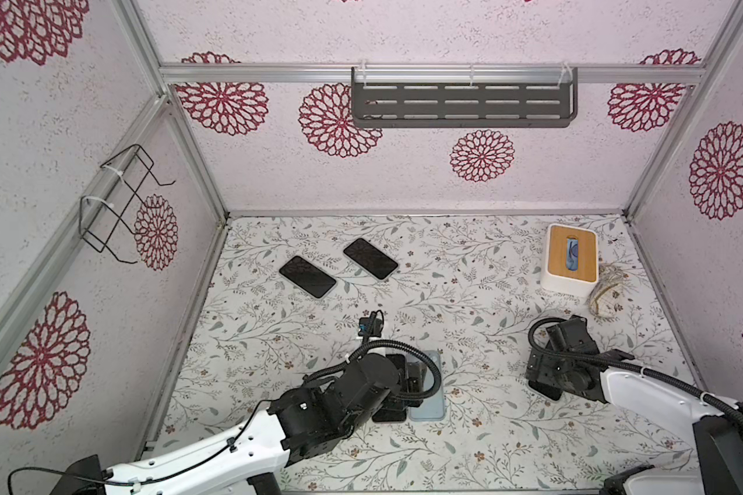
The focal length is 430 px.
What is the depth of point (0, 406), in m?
0.596
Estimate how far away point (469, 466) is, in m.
0.821
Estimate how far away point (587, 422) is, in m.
0.873
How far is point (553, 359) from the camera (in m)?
0.843
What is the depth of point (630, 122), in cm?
107.1
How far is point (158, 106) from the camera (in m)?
0.926
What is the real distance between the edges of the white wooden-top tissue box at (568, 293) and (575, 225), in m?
0.192
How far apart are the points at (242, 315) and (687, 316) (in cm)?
108.0
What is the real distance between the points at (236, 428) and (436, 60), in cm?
80.2
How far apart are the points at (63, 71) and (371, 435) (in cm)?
82.9
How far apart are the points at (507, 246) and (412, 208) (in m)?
0.297
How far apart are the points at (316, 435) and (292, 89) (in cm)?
76.5
